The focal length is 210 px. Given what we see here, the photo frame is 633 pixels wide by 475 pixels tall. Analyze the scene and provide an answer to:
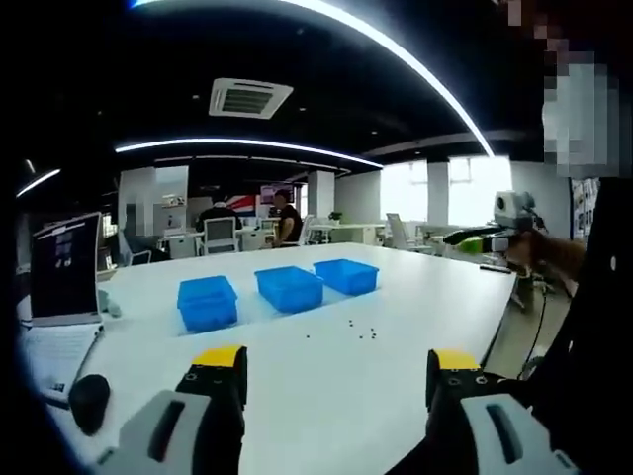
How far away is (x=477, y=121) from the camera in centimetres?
221.8

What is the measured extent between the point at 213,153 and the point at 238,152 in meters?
0.63

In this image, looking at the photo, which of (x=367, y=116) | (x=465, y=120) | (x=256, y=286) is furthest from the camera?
(x=367, y=116)

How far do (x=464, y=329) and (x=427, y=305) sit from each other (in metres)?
0.12

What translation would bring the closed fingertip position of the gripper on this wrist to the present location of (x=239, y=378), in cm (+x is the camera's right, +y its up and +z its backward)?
(-4.2, -0.9, 4.3)

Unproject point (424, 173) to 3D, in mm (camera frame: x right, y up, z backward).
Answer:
(2298, 2024, -4503)

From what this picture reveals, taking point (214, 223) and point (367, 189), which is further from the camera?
point (367, 189)

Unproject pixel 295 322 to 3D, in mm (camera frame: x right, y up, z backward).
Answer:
(-68, -124, -376)

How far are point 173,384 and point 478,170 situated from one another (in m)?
5.25

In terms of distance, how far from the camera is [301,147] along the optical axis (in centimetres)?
384.9

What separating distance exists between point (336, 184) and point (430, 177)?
248.6 cm

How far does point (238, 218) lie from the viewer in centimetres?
260.7

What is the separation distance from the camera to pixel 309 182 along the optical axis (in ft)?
16.75

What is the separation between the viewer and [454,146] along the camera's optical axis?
11.708 feet

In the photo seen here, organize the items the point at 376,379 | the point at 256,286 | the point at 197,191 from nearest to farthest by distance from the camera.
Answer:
1. the point at 376,379
2. the point at 256,286
3. the point at 197,191

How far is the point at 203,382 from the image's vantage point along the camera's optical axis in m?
0.06

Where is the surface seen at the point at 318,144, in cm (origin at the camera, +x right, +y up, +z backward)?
(-26.6, 234.6, -398.0)

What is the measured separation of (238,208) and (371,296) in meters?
4.93

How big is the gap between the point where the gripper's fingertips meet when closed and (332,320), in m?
0.27

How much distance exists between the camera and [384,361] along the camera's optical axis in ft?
0.85

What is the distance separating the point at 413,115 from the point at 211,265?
3360 mm

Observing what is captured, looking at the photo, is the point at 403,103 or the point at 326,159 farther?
the point at 326,159

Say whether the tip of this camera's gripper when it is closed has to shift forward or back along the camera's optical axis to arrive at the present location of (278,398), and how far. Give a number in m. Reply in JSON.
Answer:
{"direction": "forward", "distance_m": 0.065}

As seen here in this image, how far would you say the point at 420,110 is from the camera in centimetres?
234.7

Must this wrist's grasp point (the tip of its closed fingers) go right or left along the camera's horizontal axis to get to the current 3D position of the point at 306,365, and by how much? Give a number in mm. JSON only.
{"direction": "left", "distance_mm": 31}

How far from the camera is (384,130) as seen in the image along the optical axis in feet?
10.54

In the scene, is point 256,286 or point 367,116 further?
point 367,116
